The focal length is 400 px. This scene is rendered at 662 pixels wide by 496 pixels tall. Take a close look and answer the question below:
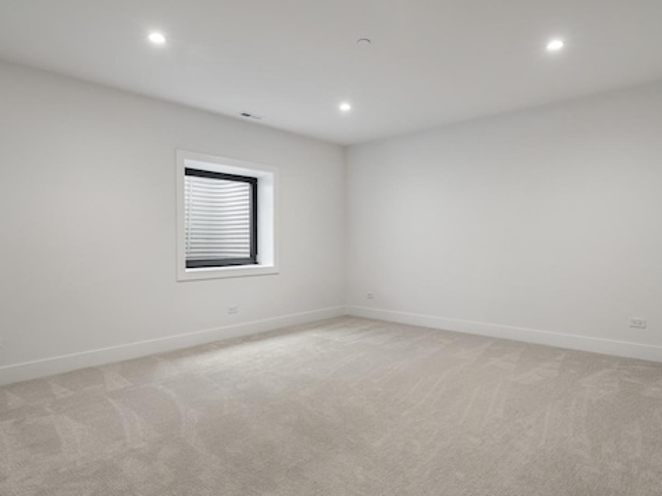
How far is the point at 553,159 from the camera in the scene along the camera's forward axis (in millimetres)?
4401

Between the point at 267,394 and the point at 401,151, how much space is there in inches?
157

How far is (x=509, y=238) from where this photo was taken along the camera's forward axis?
4.76m

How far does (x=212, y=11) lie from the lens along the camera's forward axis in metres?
2.71

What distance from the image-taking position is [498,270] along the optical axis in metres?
4.84

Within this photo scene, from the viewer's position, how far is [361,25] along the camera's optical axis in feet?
9.32

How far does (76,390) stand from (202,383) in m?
0.97

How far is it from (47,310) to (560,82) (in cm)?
523

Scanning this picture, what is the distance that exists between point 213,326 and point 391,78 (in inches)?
134

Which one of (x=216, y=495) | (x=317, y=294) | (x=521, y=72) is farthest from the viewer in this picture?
(x=317, y=294)

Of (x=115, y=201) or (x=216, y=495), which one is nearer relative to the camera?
(x=216, y=495)

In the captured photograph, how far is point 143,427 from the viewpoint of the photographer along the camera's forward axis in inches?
103

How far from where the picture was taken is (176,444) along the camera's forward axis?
2.40 meters

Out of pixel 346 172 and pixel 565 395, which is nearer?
pixel 565 395

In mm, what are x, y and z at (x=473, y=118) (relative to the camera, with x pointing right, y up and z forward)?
(1801, 1637, 4972)

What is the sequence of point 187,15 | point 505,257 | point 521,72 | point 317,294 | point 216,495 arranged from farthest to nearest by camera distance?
point 317,294, point 505,257, point 521,72, point 187,15, point 216,495

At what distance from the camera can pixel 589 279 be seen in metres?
4.16

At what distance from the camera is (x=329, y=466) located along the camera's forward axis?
6.96 feet

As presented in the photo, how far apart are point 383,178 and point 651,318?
3.65 m

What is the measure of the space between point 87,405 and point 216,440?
122 cm

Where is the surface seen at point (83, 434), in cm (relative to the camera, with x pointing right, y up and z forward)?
(-153, -116, 255)

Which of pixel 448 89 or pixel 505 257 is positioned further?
pixel 505 257

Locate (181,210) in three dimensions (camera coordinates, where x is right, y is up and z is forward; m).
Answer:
(-1.67, 0.42, 4.57)
